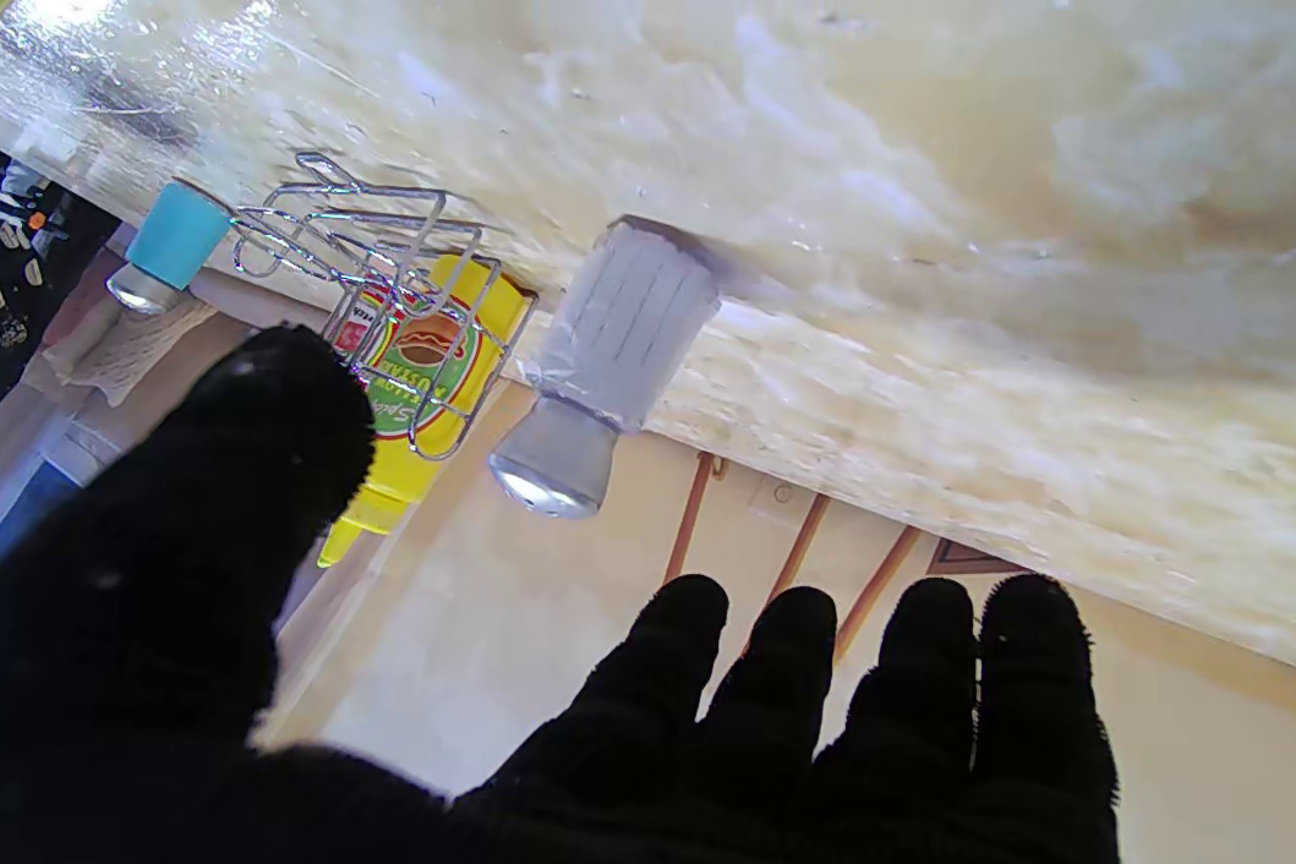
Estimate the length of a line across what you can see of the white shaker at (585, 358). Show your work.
Real span ~ 3.9 cm
Edge pixels: (545, 334), (655, 400)
Apparent span = sqrt((655 - 545)**2 + (400 - 334)**2) = 128 px
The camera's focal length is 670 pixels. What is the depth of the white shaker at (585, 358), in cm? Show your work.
Distance from the camera = focal length * real span / apparent span = 670 * 3.9 / 128 = 20.4 cm
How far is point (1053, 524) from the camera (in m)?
0.301
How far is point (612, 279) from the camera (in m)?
0.200
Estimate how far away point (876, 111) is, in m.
0.125
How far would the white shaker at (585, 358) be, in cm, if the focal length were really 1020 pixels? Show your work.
Distance from the camera = focal length * real span / apparent span = 1020 * 3.9 / 128 = 31.1 cm
